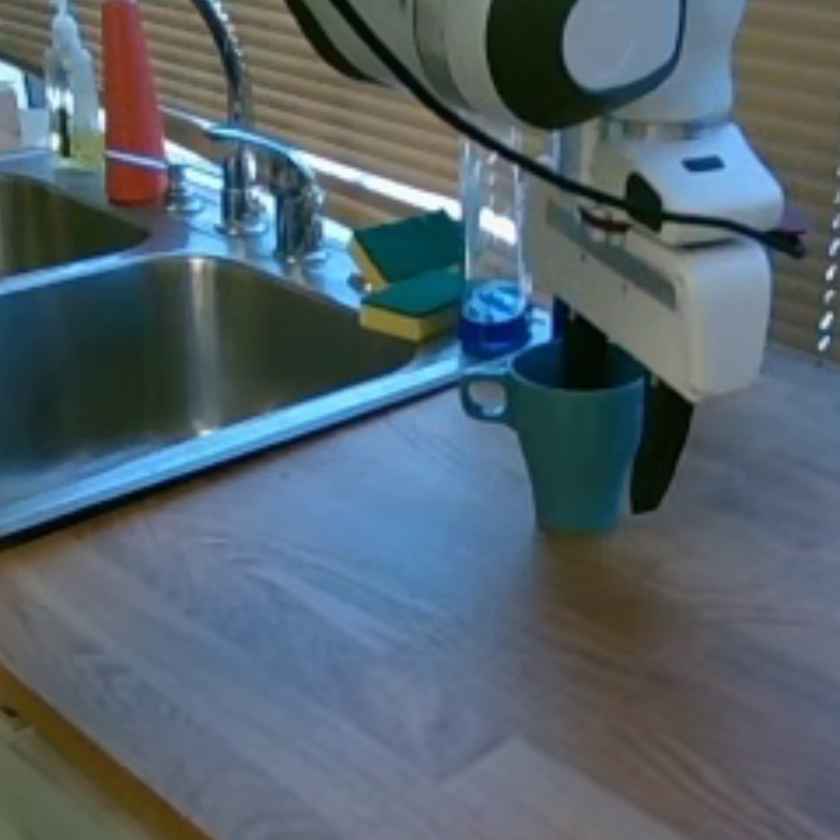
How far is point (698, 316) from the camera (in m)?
0.645
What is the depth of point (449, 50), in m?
0.575
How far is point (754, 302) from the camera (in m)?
0.654
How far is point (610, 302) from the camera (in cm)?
72.7
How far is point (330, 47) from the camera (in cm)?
64.1
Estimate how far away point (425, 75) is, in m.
0.602
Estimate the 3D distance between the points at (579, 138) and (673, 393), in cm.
13.5
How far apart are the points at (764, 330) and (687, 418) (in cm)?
8.0
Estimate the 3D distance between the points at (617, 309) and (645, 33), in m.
0.166
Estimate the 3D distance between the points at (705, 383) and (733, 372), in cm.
1.5
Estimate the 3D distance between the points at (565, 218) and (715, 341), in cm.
15.3
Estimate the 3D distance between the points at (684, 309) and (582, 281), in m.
0.112
